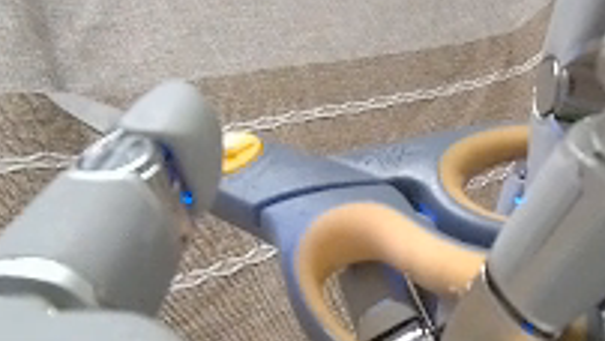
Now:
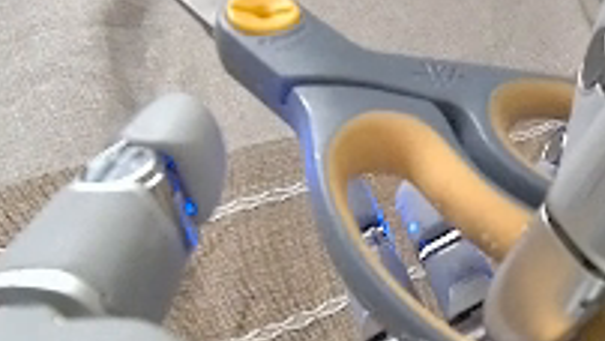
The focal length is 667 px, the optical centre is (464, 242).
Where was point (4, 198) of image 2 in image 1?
out of view
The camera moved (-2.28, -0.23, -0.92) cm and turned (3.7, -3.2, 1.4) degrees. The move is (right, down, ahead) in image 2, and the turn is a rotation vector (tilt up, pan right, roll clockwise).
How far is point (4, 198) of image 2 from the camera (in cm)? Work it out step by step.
Same point in image 1: out of view, so can't triangulate
Depth ≈ 47.2 cm
